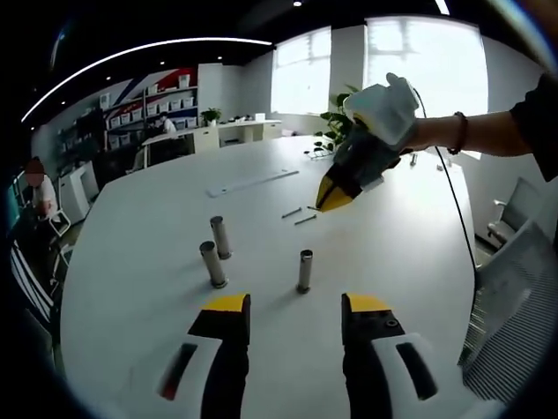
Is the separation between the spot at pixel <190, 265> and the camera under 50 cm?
yes
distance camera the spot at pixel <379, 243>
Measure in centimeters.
The depth is 29.5 cm.
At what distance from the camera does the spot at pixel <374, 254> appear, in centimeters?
It's 27.1 cm away.
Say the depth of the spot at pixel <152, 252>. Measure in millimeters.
272 mm from the camera.
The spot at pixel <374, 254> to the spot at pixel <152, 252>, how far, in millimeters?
Around 381 mm, point to point.
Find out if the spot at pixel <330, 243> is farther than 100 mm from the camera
yes
